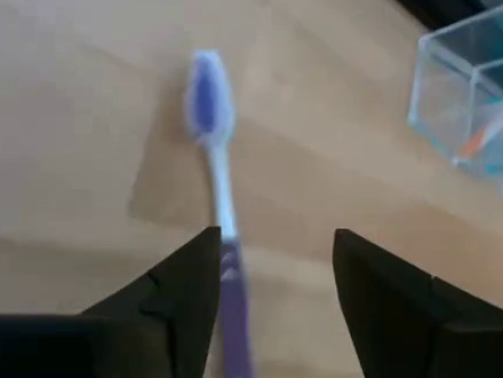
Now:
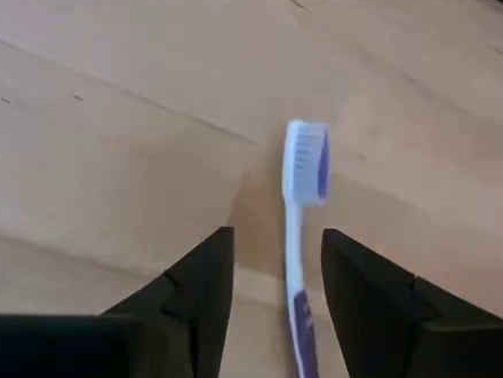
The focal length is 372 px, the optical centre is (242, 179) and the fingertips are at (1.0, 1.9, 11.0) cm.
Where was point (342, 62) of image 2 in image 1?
[244, 2]
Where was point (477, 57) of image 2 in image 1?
[353, 18]
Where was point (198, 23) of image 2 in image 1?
out of view
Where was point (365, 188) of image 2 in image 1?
[271, 132]
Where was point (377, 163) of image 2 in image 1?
[280, 107]
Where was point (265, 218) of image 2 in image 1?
[181, 165]
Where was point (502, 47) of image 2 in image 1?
[370, 12]
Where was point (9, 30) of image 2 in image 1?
out of view
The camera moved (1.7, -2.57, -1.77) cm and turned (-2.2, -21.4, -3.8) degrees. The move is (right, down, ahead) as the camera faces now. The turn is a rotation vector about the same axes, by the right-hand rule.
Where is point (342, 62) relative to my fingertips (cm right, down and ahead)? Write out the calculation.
Match in image 1: (244, 2)
Lens distortion: small
Without the rotation = (244, 2) rotated by (2.2, 21.4, 3.8) degrees = (406, -26)
Parallax in y = -26 − 62 = -88 px
Pixels from centre = -26 − 179 = -205 px
Depth = (focal length × move down − pixels from centre × move ahead) / parallax = (372 × (-2.57) − (-205) × (-1.77)) / (-88) = (-956.04 − 362.85) / (-88) = -1318.89 / (-88) = 15.0 cm
Right of the camera = (x − centre x) × depth / focal length = (342 − 242) × 15.0 / 372 = 4.0 cm
Down from the camera = (y − centre y) × depth / focal length = (62 − 179) × 15.0 / 372 = -4.7 cm
Offset = (right, down, depth) − fingertips = (4.0, -4.7, 15.0) − (1.0, 1.9, 11.0) = (3.0, -6.6, 4.0) cm
Between the fingers? no
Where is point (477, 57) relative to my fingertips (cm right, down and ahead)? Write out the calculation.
Match in image 1: (353, 18)
Lens distortion: small
Without the rotation = (353, 18) rotated by (2.2, 21.4, 3.8) degrees = (552, -23)
Parallax in y = -23 − 57 = -80 px
Pixels from centre = -23 − 179 = -202 px
Depth = (focal length × move down − pixels from centre × move ahead) / parallax = (372 × (-2.57) − (-202) × (-1.77)) / (-80) = (-956.04 − 357.54) / (-80) = -1313.58 / (-80) = 16.4 cm
Right of the camera = (x − centre x) × depth / focal length = (477 − 242) × 16.4 / 372 = 10.4 cm
Down from the camera = (y − centre y) × depth / focal length = (57 − 179) × 16.4 / 372 = -5.4 cm
Offset = (right, down, depth) − fingertips = (10.4, -5.4, 16.4) − (1.0, 1.9, 11.0) = (9.4, -7.3, 5.4) cm
Between the fingers? no
